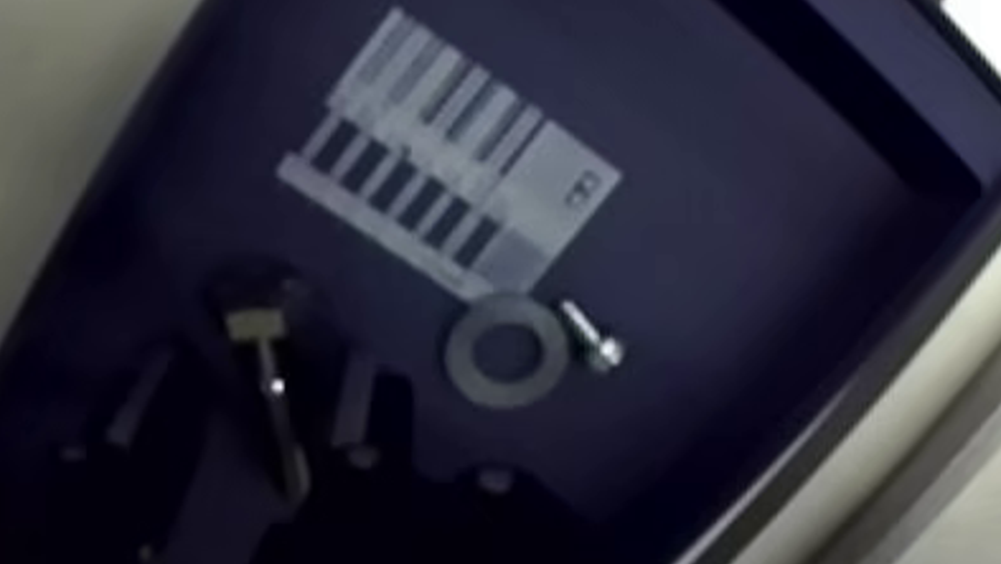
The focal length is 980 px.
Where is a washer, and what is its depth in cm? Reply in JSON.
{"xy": [501, 311], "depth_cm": 17.7}
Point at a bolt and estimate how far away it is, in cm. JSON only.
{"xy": [603, 346], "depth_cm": 17.8}
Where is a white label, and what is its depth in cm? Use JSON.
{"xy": [438, 161], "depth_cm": 16.7}
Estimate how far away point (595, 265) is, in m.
0.18
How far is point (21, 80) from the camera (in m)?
0.16
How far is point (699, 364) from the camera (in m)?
0.19
